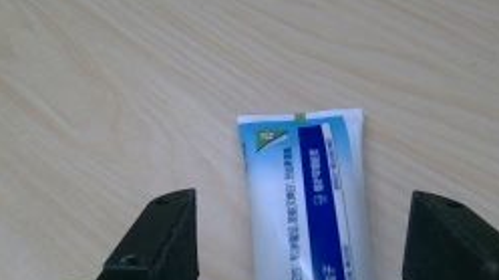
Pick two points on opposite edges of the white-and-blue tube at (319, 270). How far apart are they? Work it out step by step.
Real span ≈ 4.1 cm
Edges: (256, 276), (369, 267)
Span in pixels = √((369 − 256)² + (276 − 267)²) = 113 px
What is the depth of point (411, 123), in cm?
21.0
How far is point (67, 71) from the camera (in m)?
0.24
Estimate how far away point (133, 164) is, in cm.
20.8
